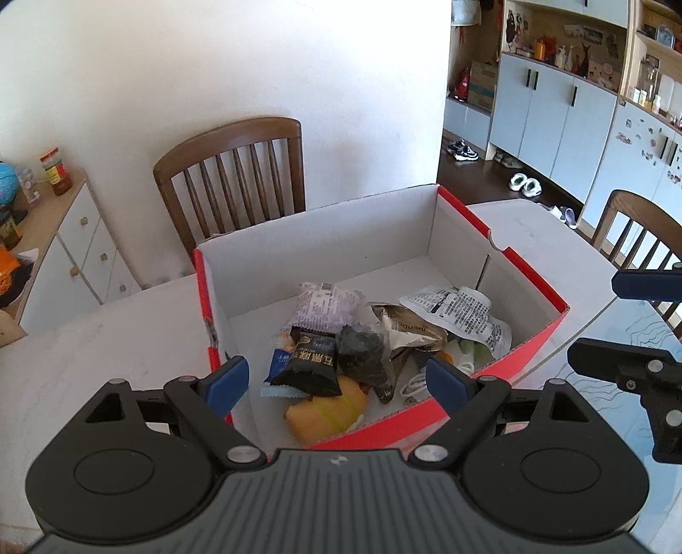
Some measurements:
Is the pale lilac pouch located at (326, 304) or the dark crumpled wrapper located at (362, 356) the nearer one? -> dark crumpled wrapper
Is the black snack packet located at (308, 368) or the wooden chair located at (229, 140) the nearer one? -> black snack packet
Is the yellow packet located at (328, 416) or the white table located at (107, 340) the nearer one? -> yellow packet
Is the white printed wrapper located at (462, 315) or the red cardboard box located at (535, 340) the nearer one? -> red cardboard box
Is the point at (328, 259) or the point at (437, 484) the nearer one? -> point at (437, 484)
